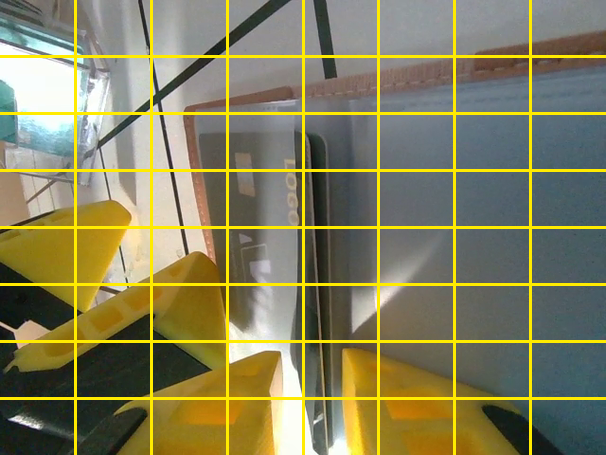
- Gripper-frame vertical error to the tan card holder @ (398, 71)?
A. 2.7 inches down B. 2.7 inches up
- B
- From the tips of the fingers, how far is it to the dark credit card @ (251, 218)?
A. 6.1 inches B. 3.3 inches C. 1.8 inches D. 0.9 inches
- C
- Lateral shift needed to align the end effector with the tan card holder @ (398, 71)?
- 0.7 inches to the right
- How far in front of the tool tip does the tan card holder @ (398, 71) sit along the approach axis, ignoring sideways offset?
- 0.6 inches
